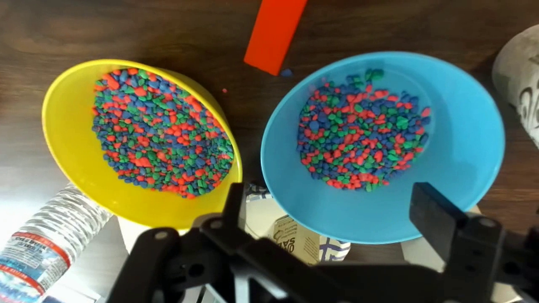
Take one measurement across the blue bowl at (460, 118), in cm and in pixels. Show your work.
Physical size ≈ 16.8 cm
Opposite edges: (261, 163), (503, 132)
Size in pixels = sqrt((503 - 261)^2 + (163 - 132)^2) = 244 px
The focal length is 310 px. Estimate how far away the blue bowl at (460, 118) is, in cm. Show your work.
Depth = focal length * physical size / size in pixels = 310 * 16.8 / 244 = 21.3 cm
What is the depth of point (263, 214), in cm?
37.1
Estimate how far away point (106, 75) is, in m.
0.26
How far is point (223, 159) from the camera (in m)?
0.30
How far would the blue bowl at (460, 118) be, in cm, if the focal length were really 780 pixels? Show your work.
Depth = focal length * physical size / size in pixels = 780 * 16.8 / 244 = 53.7 cm
